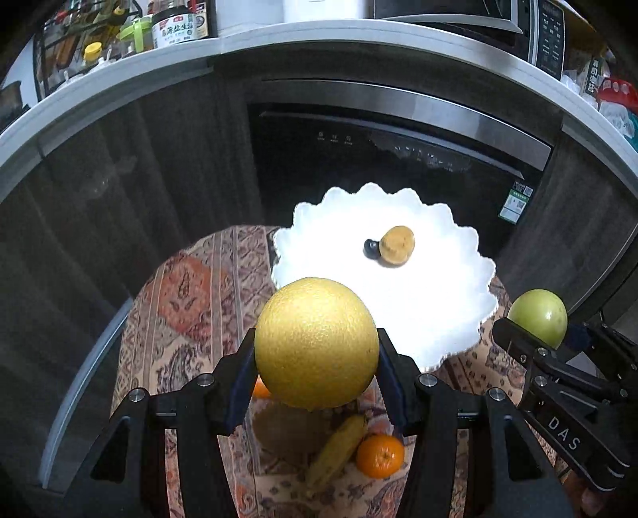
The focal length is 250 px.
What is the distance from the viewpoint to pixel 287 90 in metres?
0.368

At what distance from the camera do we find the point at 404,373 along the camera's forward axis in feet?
0.262

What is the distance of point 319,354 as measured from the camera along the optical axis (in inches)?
3.26

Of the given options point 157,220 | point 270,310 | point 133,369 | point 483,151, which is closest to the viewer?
point 270,310

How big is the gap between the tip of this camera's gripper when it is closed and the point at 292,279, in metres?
0.159

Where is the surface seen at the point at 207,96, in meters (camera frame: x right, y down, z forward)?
(-0.218, -0.352, 0.367)

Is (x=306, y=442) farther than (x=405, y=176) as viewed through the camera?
No

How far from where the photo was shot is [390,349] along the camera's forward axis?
95 millimetres

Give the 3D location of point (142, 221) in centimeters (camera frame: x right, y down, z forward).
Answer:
(-31.3, -9.0, 35.8)

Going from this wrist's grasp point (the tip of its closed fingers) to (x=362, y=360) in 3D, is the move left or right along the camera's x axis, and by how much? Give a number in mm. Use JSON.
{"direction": "right", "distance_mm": 18}

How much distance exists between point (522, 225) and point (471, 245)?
19.3 cm

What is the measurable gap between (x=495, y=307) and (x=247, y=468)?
0.320 m

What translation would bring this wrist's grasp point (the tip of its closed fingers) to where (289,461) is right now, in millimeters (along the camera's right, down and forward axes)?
(-26, 157, 62)

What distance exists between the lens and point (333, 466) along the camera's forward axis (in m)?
0.173

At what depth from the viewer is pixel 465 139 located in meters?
0.307

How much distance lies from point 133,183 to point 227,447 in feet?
1.348

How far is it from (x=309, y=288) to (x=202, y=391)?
0.056m

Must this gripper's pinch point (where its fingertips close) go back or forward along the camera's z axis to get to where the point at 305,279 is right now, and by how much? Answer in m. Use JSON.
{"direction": "back", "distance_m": 0.027}

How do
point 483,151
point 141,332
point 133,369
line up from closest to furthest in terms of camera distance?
point 133,369 < point 141,332 < point 483,151

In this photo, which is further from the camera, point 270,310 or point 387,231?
point 387,231

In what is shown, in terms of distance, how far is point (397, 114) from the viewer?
1.080 feet

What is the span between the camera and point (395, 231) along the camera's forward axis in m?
0.329

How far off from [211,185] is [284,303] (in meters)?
0.503

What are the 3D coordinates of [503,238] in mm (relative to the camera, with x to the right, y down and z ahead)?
(381, -65, 390)

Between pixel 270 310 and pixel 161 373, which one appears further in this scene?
pixel 161 373

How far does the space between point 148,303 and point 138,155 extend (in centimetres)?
24.5

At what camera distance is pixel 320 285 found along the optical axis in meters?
0.098
